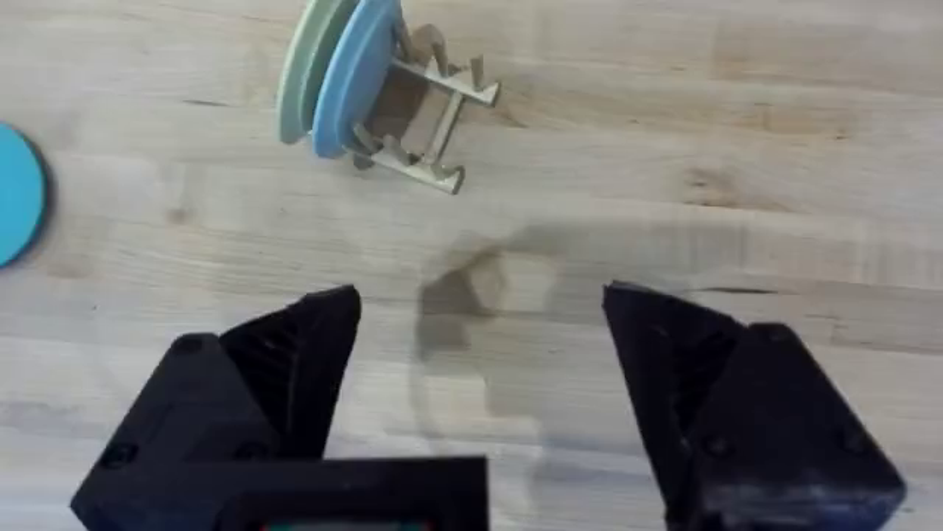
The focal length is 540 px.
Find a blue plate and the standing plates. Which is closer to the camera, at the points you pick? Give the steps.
Blue plate: pixel (15, 192), depth ≈ 38.8 cm
Standing plates: pixel (339, 73), depth ≈ 27.8 cm
Depths: 27.8 < 38.8
Closer to the camera: standing plates
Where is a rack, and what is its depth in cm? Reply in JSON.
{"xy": [448, 127], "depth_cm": 38.3}
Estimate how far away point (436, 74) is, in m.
0.375
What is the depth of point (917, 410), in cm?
37.6
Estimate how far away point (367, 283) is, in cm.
38.7
